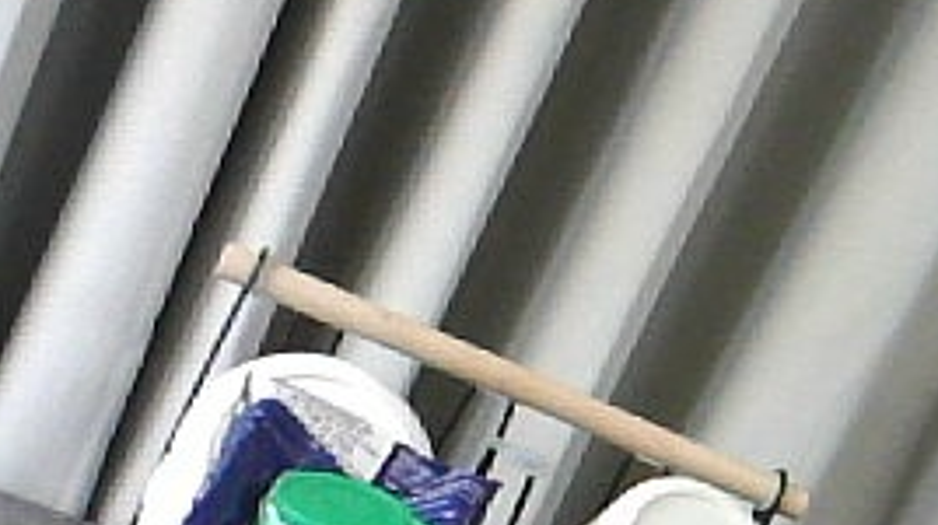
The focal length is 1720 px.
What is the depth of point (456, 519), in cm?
38.8
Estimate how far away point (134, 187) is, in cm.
73.0
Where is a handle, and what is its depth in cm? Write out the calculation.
Location: (292, 288)
Edges: (223, 259), (806, 506)
Span in pixels = √((806 - 223)² + (506 - 259)²) = 633 px
Actual span ≈ 23.8 cm
Distance = focal length · actual span / span in pixels = 1720 · 23.8 / 633 = 64.7 cm
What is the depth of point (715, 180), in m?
0.83
